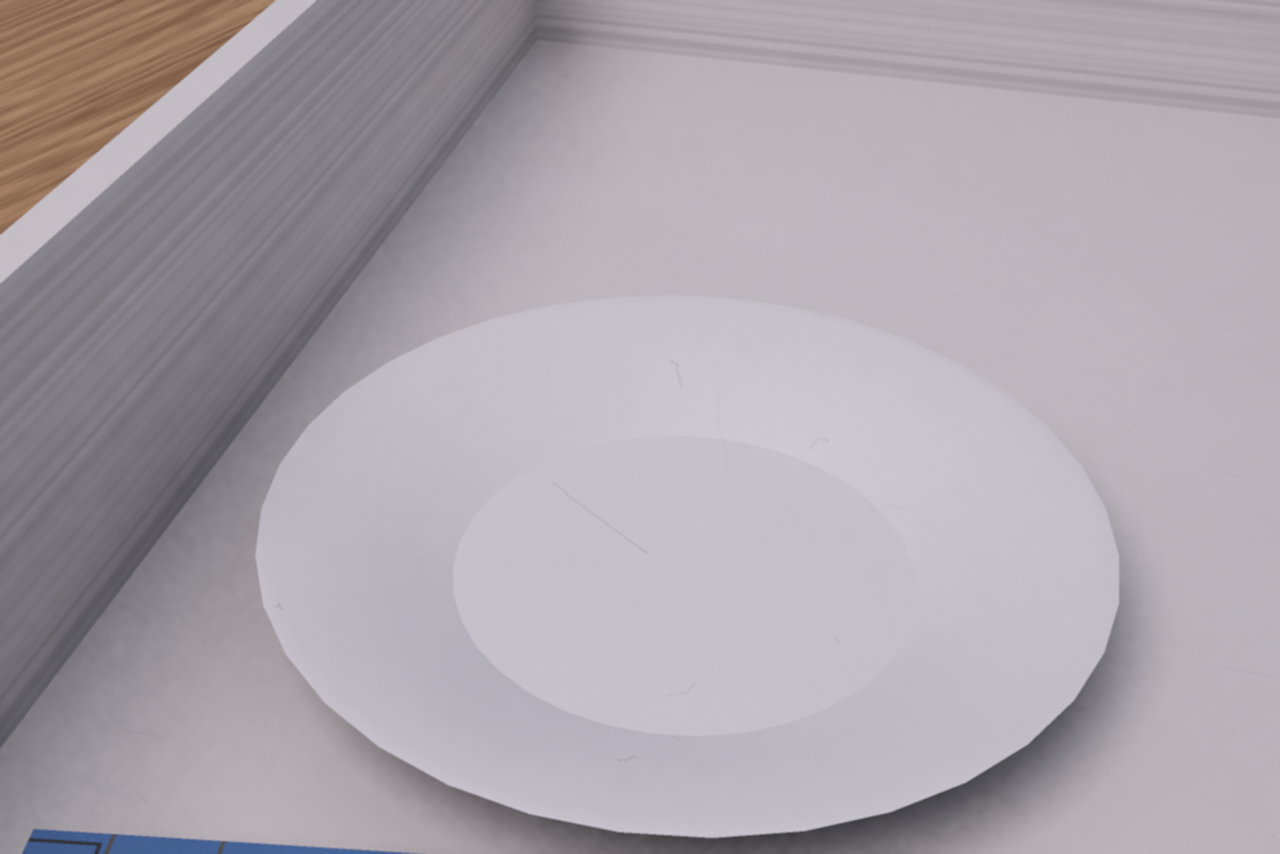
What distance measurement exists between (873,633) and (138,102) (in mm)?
304

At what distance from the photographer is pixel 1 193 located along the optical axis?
1.423ft

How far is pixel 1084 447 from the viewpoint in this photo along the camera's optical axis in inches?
13.46

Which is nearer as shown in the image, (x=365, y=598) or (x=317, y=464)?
(x=365, y=598)

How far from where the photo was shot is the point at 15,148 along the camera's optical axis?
456mm

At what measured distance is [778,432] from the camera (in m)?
0.334

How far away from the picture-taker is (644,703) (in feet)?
0.891

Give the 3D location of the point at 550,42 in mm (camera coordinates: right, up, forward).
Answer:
(-29, 123, 520)

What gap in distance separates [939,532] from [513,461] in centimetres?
8.5

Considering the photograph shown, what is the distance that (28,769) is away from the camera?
0.262m

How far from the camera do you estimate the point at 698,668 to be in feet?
0.915

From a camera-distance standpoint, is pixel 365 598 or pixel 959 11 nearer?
pixel 365 598

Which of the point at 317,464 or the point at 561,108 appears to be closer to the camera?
the point at 317,464

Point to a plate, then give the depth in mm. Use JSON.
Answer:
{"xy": [687, 566], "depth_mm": 301}

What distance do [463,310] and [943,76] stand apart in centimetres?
19.4

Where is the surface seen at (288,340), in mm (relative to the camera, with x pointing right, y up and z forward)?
(-77, 19, 359)

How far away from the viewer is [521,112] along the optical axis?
476 mm
